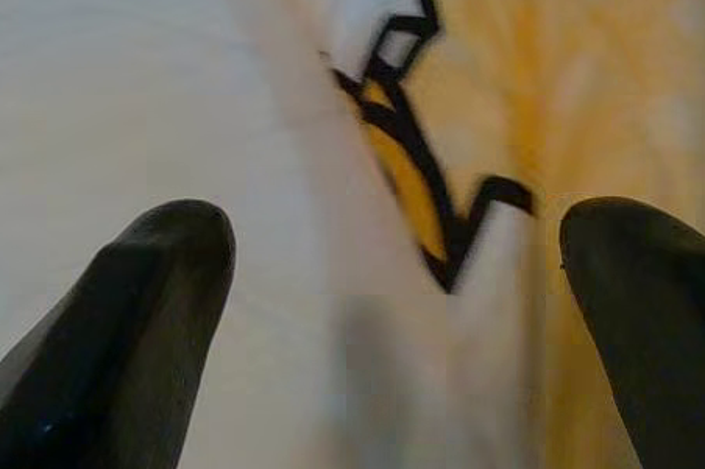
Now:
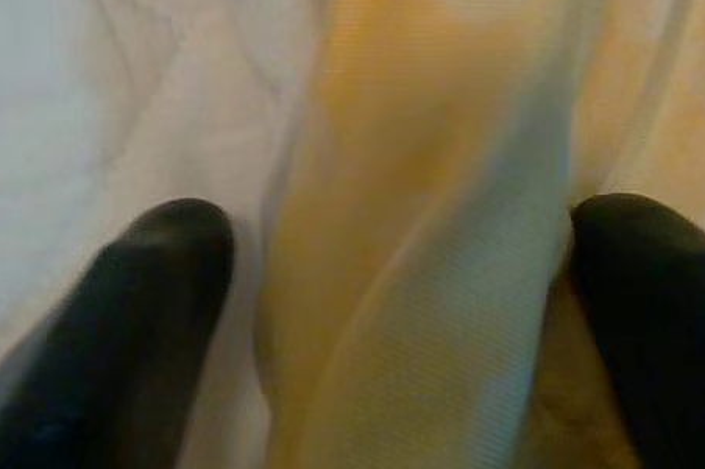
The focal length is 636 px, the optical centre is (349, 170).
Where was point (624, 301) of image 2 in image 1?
on the gripper
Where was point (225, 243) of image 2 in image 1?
on the gripper
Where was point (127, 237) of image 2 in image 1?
on the gripper
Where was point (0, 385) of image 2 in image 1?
on the gripper
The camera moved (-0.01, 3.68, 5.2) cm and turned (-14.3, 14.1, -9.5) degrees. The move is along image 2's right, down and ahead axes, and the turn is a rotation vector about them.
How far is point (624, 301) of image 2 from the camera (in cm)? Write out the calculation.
Match in image 1: it moves with the camera, so can't triangulate
Depth ≈ 7.9 cm
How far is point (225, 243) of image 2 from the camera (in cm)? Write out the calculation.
Match in image 1: it moves with the camera, so can't triangulate
Depth ≈ 9.3 cm
